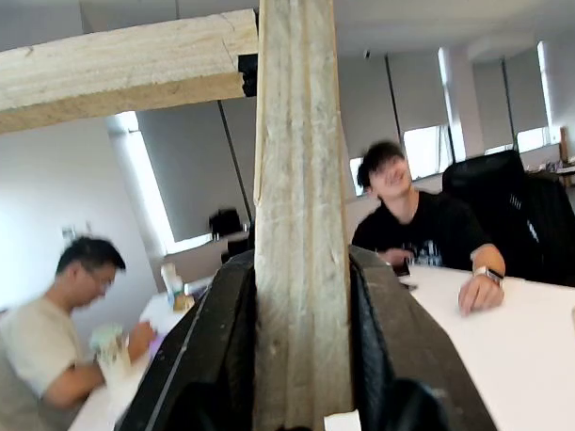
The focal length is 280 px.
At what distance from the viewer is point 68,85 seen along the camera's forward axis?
0.365 feet

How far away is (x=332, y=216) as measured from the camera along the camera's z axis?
7.4 centimetres

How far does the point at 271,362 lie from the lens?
65 millimetres

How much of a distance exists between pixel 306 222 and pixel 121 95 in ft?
0.295

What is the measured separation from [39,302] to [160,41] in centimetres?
110.1

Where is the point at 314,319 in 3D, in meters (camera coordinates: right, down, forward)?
(0.007, 0.025, 0.067)

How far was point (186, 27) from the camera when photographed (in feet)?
0.375

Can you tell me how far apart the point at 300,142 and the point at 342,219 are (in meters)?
0.025

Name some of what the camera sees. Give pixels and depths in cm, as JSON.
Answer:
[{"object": "leg", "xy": [302, 227], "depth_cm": 7.5}]

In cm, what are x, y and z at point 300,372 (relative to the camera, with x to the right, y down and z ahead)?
(0.3, 3.7, 6.4)

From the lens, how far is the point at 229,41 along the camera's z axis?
109 millimetres

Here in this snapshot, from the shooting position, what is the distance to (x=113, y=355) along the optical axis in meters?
0.741

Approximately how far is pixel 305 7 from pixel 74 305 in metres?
1.186

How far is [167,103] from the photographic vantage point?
118 mm

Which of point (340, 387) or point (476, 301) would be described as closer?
point (340, 387)

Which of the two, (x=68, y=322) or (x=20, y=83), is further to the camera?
(x=68, y=322)

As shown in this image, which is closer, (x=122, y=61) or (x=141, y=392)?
(x=141, y=392)

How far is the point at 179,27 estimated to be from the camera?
11.5 cm
